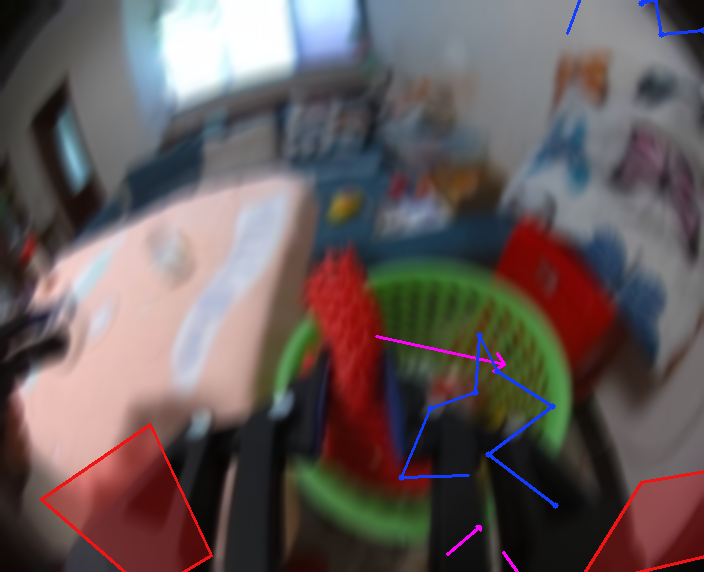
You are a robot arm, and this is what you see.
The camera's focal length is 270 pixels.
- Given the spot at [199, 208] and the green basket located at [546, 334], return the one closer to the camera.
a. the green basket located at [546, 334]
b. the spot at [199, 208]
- a.
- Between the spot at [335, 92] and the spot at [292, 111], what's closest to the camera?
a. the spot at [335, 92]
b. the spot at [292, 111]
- b.
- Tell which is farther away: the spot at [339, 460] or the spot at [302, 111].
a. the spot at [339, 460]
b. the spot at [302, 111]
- b.
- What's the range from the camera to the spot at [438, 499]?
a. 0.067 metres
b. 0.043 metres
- b.
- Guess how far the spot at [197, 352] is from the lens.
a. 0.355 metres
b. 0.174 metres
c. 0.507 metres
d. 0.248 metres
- d.
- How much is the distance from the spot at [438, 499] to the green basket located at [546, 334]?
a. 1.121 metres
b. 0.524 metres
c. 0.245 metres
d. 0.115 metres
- c.
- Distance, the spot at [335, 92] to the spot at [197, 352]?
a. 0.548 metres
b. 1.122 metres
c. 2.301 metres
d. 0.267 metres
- c.
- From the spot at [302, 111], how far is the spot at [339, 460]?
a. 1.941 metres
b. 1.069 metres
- a.
